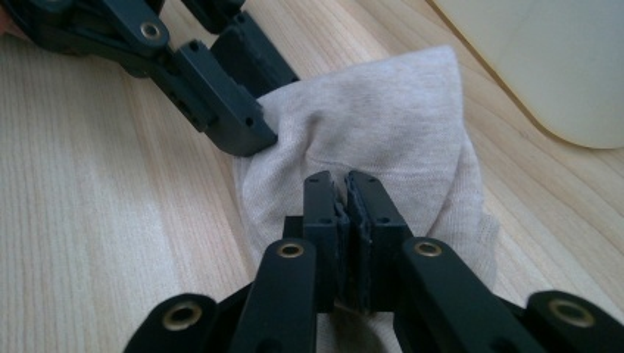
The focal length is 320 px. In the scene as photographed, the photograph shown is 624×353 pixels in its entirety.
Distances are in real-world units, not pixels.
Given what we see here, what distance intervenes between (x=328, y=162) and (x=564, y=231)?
9.7cm

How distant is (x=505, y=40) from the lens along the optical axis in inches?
5.53

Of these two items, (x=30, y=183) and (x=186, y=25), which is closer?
(x=30, y=183)

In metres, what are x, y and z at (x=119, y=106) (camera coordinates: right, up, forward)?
(-0.087, 0.032, 0.145)

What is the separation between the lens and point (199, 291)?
0.108 meters

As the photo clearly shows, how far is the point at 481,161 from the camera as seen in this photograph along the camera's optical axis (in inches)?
5.25

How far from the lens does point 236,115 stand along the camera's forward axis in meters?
0.101

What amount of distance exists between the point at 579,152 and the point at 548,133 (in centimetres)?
1.4

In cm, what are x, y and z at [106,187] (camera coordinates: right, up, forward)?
(-8.1, -0.4, 12.6)

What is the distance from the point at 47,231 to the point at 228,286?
72 millimetres

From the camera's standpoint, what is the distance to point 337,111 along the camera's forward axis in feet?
0.298

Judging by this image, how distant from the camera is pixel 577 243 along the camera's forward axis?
0.117m

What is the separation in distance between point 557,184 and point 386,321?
0.093 meters

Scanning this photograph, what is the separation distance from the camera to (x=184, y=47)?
3.71 inches

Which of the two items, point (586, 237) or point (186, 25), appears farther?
point (186, 25)

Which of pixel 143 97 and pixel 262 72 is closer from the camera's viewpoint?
pixel 262 72

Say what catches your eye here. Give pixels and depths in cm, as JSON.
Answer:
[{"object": "cloth", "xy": [383, 125], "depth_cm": 8.9}]

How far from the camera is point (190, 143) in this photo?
136 millimetres
